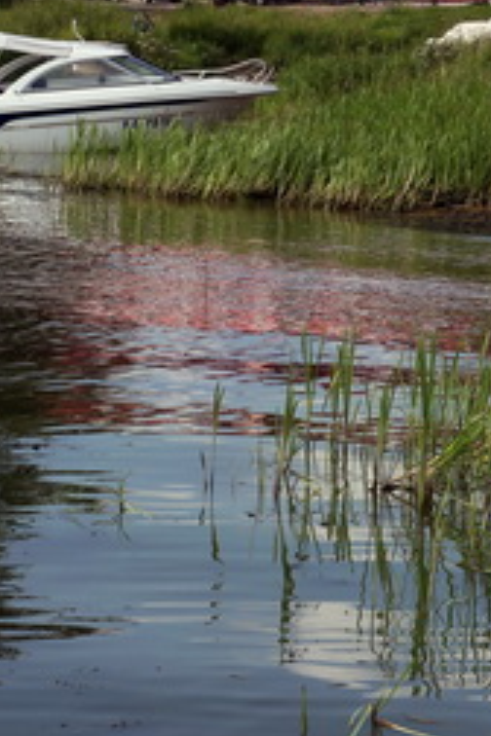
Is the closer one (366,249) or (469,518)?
(469,518)

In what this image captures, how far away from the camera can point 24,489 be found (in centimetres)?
1055

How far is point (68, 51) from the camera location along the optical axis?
3365 cm

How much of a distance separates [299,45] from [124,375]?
39476 mm

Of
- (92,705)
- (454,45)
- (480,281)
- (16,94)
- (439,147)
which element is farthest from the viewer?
(454,45)

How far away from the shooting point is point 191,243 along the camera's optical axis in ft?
78.9

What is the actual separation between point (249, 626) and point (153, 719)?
51.3 inches

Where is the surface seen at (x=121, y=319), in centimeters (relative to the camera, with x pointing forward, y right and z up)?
(1778, -92, 36)

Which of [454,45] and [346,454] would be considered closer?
[346,454]

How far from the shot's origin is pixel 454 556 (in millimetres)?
9130

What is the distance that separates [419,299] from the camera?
19233mm

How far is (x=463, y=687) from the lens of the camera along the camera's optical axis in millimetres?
7257

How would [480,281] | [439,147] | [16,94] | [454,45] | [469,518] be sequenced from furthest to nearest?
[454,45] → [16,94] → [439,147] → [480,281] → [469,518]

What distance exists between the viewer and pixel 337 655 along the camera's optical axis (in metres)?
7.58

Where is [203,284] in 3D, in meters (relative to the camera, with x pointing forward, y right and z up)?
(20.22, -0.36, 0.70)

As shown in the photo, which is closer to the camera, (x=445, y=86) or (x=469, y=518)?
(x=469, y=518)

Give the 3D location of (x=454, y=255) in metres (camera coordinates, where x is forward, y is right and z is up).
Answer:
(23.16, 2.01, 1.08)

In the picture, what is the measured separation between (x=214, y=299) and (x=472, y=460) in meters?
9.14

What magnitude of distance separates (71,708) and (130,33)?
148 feet

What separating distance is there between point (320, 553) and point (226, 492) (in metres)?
1.41

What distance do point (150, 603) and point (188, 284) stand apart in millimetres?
12029

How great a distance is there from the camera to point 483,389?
33.5ft

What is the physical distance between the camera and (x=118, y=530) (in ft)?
31.6
